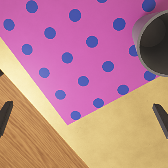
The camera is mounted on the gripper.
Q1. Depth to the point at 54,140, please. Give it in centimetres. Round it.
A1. The camera is 126 centimetres from the point at 54,140.

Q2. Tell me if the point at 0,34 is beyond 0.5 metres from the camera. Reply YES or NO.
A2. NO.

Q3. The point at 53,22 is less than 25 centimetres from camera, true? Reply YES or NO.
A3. NO.

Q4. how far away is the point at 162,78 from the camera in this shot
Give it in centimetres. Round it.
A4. Maybe 36 centimetres.

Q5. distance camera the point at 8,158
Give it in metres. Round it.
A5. Approximately 1.34 metres.

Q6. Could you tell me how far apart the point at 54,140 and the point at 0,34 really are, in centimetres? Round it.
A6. It's about 101 centimetres.

